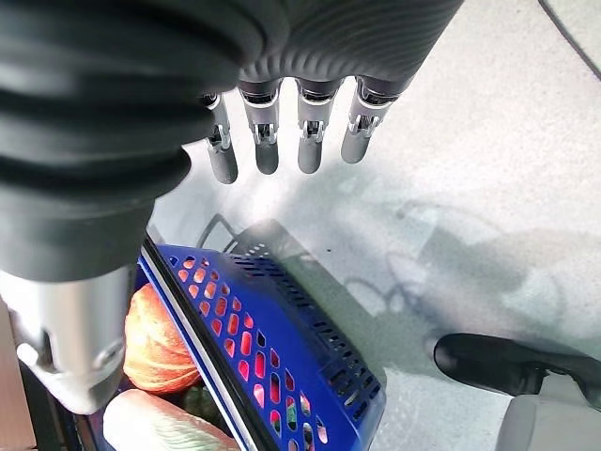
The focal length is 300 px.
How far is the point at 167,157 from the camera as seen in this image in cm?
6.2

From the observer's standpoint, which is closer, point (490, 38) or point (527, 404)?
point (527, 404)

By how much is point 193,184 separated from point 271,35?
83.6 centimetres

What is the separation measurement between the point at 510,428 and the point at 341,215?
1.389 feet

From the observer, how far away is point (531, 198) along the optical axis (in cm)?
45.5

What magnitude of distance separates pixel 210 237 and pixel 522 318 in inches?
26.31

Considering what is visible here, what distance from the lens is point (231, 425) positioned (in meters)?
0.225

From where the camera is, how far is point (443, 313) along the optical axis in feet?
1.651

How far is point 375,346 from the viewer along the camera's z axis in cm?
54.8

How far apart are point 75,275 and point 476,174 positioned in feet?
1.876

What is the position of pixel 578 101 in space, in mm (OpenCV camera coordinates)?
(430, -204, 429)

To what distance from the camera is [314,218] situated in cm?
63.4

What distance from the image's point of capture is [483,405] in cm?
47.2

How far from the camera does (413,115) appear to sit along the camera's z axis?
548mm

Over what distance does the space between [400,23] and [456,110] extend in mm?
538

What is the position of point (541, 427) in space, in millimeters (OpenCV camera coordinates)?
(191, 138, 219)

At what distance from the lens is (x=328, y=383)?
0.359 meters

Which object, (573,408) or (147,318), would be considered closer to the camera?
(573,408)

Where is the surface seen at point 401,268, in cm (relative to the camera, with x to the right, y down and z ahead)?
(21.1, 5.0, 53.8)

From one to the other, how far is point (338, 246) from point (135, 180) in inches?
22.01

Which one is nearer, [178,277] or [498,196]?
[178,277]

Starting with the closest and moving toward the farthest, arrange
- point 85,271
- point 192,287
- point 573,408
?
point 85,271
point 573,408
point 192,287

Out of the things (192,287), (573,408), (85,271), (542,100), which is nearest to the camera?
(85,271)
